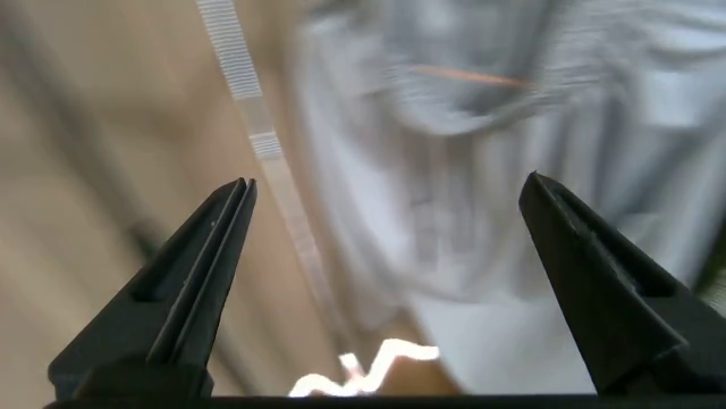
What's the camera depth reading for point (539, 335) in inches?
18 inches

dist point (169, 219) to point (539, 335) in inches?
20 inches

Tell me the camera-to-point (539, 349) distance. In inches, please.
18 inches

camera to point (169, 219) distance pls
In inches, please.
20 inches

